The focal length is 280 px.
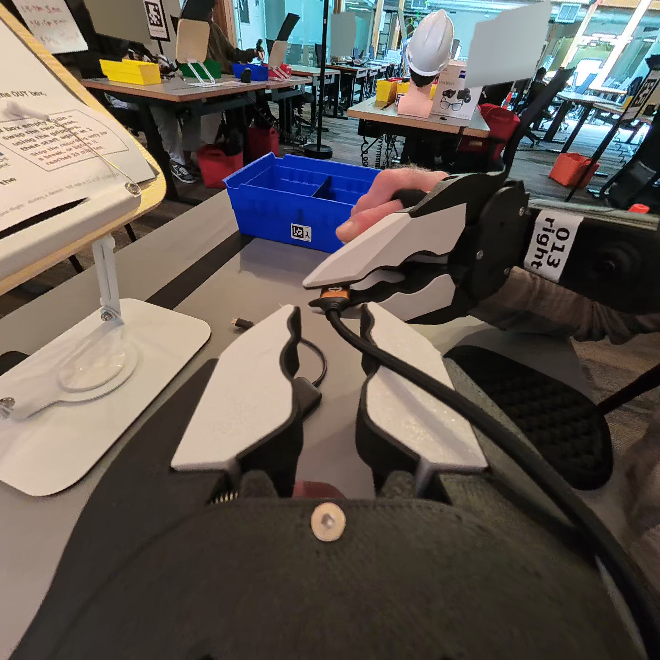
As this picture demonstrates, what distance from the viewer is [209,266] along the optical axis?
0.48 metres

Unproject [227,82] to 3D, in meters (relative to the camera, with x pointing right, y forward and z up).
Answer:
(-0.867, 2.331, 2.085)

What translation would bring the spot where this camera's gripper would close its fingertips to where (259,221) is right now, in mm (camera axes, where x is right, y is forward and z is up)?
(-135, 385, 195)

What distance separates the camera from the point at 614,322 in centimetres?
31.7

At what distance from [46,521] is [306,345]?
28.1 centimetres

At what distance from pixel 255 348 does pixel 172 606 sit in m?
0.07

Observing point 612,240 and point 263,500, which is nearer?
point 263,500

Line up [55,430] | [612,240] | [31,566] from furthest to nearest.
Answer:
[55,430], [31,566], [612,240]

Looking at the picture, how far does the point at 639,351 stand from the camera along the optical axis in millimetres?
1518

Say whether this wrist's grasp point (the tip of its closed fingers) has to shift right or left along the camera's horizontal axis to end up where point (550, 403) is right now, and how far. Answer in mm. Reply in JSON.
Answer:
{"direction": "right", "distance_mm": 251}

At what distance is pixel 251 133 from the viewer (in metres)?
3.01

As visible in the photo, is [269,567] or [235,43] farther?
[235,43]

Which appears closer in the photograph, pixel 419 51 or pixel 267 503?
pixel 267 503

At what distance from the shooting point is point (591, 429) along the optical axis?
0.976 ft

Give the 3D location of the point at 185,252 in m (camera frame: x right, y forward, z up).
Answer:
(-0.262, 0.503, 0.140)

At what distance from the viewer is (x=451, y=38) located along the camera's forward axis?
128.3cm

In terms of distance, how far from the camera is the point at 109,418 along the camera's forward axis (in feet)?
0.92

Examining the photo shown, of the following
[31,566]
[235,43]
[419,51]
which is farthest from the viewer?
[235,43]

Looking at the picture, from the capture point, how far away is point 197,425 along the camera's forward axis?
2.77 inches

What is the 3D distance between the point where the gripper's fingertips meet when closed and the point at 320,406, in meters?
0.20

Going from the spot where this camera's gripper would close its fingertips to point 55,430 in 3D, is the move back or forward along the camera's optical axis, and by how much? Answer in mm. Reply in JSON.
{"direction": "forward", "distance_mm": 125}

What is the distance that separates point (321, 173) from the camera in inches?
24.48

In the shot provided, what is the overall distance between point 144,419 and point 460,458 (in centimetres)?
32.2

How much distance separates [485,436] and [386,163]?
12.491ft

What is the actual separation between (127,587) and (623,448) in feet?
5.58

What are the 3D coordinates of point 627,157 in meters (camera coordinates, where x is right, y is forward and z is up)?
(4.480, 4.164, 2.598)

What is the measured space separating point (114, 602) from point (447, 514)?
2.12 inches
